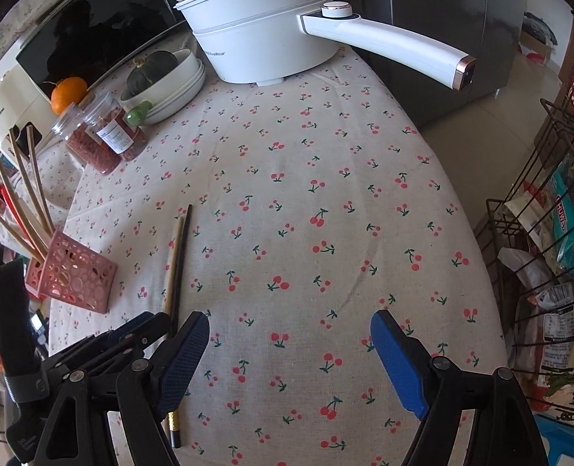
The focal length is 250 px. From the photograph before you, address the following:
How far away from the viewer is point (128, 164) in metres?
0.340

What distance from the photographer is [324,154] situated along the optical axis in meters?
0.244

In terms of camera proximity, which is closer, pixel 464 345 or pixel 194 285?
pixel 464 345

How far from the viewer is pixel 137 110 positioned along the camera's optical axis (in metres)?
0.281

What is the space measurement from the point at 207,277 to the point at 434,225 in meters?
0.205

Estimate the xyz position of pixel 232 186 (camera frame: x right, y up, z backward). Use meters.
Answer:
(-0.059, 0.051, -0.256)

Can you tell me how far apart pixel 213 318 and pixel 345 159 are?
19.5 centimetres

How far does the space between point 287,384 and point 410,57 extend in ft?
0.982

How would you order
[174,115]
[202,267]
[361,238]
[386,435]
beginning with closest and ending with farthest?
[386,435]
[361,238]
[202,267]
[174,115]

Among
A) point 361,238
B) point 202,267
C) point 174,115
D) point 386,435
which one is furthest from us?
point 174,115

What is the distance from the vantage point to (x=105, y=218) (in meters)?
0.296

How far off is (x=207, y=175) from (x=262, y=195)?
0.083m

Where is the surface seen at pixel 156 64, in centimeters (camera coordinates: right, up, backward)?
(-21.7, 28.5, -29.8)

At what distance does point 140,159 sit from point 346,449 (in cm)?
44.0

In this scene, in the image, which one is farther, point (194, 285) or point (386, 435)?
point (194, 285)

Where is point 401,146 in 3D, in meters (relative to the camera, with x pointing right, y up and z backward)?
(0.119, 0.091, -0.226)

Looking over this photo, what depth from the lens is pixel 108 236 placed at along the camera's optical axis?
27.9cm

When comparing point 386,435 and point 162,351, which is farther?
point 386,435

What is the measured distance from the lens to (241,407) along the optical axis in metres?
0.156

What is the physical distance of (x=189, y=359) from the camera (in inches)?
3.48

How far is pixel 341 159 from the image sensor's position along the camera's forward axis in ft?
0.773

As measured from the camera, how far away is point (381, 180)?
0.214 m

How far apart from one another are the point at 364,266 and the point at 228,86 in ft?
1.182
